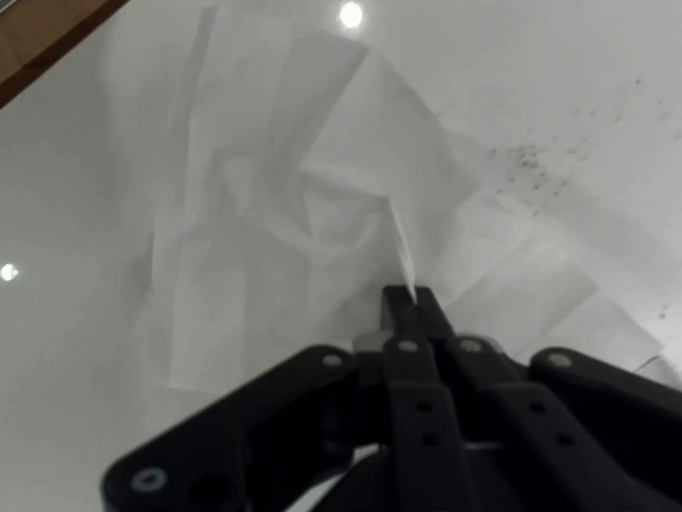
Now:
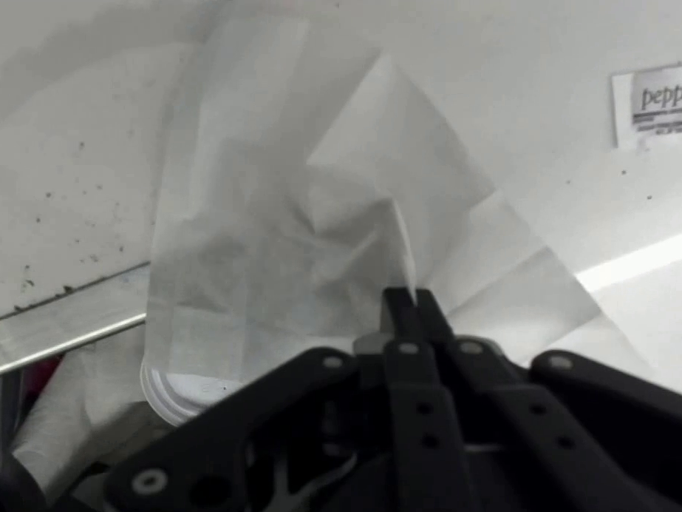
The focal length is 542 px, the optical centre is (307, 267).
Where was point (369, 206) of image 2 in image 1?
moved
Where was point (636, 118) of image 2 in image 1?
out of view
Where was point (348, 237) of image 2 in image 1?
moved
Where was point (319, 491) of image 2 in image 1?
on the gripper
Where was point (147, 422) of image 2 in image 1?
out of view
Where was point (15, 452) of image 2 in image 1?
out of view
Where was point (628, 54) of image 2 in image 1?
out of view
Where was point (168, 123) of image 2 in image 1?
hidden
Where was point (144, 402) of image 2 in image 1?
out of view
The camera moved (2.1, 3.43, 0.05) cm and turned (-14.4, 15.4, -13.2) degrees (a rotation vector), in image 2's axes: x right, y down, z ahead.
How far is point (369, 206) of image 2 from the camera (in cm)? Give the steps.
Match in image 1: it moved, so can't triangulate
Depth by eye ~ 17.0 cm
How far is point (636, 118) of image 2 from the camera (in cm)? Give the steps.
Match in image 1: out of view, so can't triangulate
Depth by eye ~ 18.7 cm
